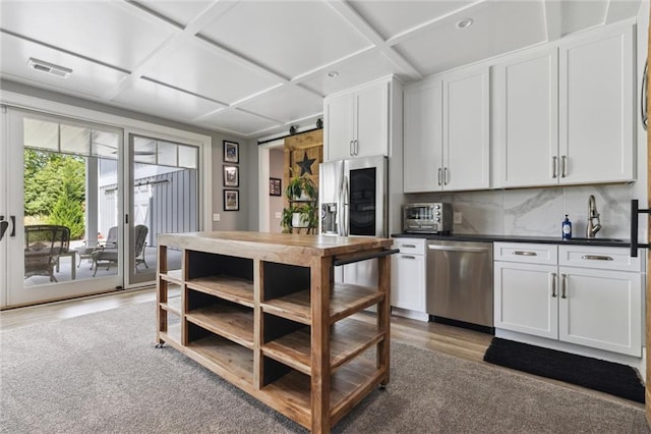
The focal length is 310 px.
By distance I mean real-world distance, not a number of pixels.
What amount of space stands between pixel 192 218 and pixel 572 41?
539cm

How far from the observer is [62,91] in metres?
3.75

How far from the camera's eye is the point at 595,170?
2.52m

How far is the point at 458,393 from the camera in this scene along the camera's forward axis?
6.11ft

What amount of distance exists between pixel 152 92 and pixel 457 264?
158 inches

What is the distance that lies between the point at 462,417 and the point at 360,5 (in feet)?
8.93

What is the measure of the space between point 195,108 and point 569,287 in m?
4.71

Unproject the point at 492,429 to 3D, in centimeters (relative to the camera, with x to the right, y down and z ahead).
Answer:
(84, 106, 155)

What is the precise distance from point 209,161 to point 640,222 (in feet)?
17.9

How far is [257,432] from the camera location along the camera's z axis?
153 centimetres

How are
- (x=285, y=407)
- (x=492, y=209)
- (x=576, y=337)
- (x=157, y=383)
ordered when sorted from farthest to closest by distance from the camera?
1. (x=492, y=209)
2. (x=576, y=337)
3. (x=157, y=383)
4. (x=285, y=407)

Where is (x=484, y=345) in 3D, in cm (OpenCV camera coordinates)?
(133, 107, 257)

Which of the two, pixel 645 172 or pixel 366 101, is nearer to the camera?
pixel 645 172

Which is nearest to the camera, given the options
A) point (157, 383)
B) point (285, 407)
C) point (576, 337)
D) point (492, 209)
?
point (285, 407)

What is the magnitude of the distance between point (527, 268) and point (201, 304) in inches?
104

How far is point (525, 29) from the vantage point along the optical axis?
8.21ft

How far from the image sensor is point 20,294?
3.61 m

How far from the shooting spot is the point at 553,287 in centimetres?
245

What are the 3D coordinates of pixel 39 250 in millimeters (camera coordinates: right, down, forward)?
(-3493, 403, 3766)

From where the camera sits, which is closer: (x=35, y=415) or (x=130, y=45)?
(x=35, y=415)

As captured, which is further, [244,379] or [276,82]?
[276,82]

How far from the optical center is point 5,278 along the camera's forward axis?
350 centimetres

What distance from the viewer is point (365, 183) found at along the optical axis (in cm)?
345
